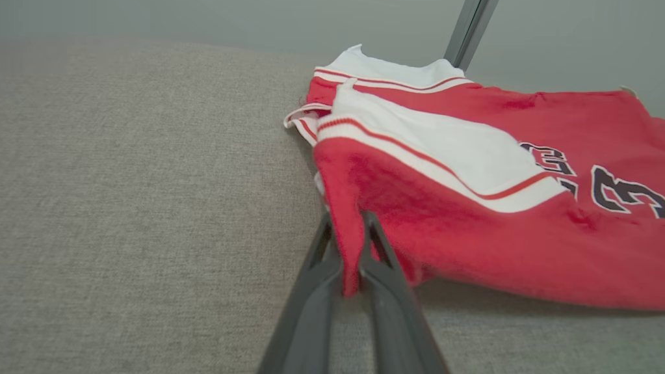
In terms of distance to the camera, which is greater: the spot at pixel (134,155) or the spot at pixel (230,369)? the spot at pixel (134,155)
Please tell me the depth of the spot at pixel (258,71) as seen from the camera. 30.2cm
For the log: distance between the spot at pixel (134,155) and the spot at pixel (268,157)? 7.9cm
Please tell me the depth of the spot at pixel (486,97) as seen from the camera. 29.3cm
